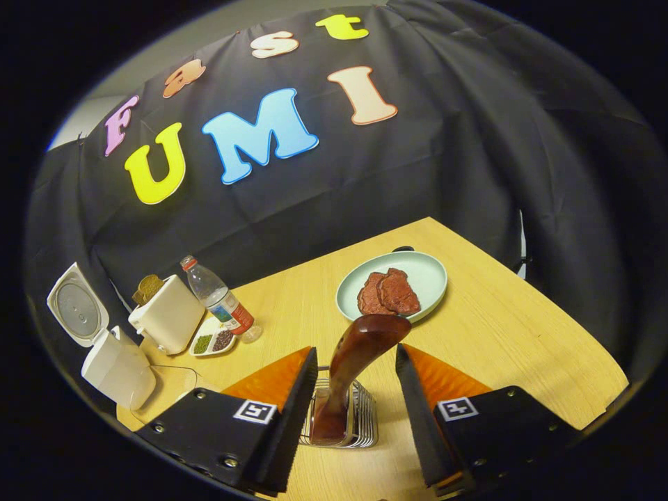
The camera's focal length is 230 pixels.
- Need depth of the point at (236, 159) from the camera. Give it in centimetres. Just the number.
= 63.8
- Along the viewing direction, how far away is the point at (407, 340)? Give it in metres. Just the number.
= 0.267
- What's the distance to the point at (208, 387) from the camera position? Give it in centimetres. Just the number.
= 30.3
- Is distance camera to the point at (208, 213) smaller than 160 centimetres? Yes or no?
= Yes.
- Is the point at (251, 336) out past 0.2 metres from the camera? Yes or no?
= Yes.
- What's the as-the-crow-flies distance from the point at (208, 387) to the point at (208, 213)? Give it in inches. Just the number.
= 24.7
